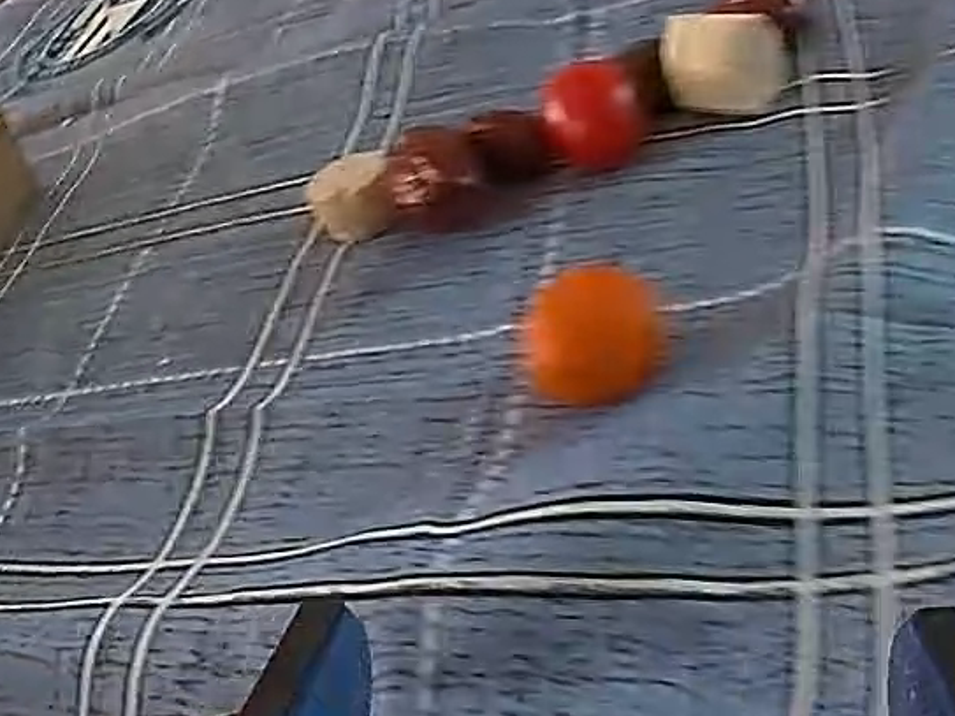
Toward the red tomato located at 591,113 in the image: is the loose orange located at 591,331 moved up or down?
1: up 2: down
1
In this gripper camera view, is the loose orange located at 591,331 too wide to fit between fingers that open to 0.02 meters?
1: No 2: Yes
2
